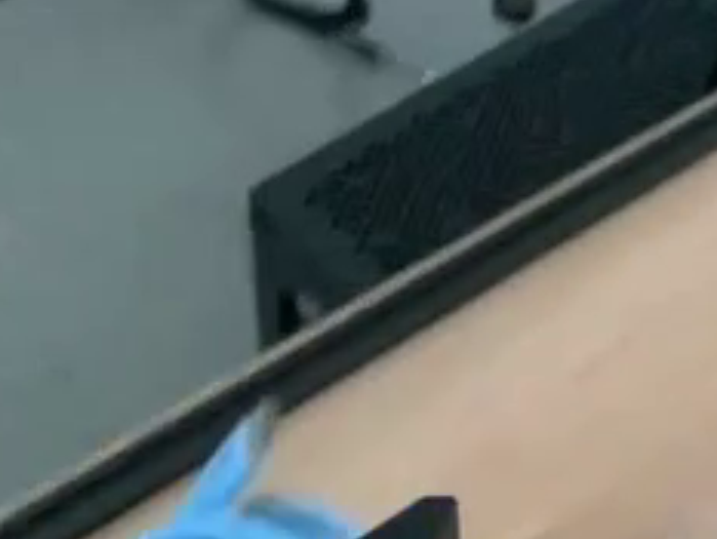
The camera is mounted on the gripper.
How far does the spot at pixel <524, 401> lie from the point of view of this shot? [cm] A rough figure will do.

47 cm

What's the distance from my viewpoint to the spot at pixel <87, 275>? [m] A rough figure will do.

1.49 m

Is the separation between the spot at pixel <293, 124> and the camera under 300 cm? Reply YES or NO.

YES

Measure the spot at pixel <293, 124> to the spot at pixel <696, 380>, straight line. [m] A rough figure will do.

1.24 m

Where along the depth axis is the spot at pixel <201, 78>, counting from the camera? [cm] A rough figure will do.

170 cm

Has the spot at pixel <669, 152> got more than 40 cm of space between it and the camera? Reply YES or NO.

YES

